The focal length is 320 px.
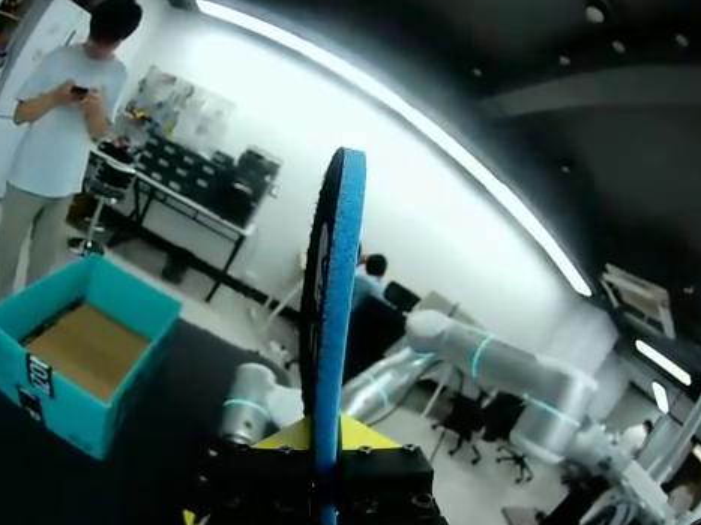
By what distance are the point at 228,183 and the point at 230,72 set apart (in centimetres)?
129.2

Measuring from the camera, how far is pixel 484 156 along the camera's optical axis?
9.320 ft

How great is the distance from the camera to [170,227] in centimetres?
289.6

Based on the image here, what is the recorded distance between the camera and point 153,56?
7.940ft

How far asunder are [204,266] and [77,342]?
8.929ft

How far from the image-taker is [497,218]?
3578 millimetres

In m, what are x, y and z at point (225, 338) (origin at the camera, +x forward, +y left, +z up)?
(2.350, 0.997, -0.596)

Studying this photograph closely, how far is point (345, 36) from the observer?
2478mm

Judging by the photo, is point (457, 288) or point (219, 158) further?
point (457, 288)

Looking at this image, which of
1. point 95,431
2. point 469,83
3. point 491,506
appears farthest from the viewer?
point 469,83

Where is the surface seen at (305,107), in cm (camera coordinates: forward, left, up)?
(290.1, 42.6, 157.4)

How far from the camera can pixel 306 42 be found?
228.7 centimetres

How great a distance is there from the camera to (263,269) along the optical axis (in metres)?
3.182

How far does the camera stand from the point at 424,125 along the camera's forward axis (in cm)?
276.0

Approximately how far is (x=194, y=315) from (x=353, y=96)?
2594 millimetres

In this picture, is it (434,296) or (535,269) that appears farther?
(535,269)

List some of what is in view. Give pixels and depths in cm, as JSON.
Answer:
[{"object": "insole", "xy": [333, 333], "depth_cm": 8.3}]

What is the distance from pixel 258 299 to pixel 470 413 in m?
2.671
